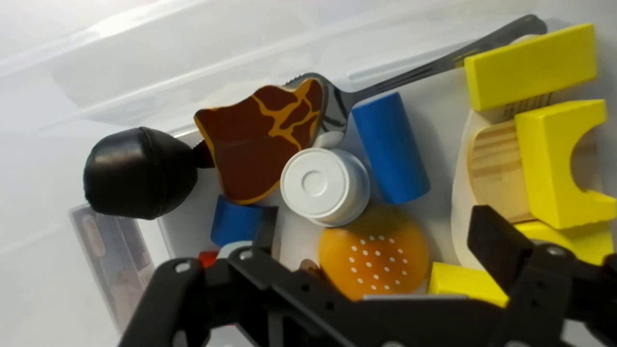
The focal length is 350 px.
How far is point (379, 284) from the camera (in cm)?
21.7
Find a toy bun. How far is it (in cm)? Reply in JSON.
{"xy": [371, 265], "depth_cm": 21.7}
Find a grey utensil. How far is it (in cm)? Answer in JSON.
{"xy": [434, 68], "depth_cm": 21.1}
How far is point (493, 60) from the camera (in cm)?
18.8
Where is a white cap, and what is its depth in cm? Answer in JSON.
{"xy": [314, 183], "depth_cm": 18.6}
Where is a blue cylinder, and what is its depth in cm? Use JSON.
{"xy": [391, 146], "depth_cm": 19.9}
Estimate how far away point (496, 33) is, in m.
0.202
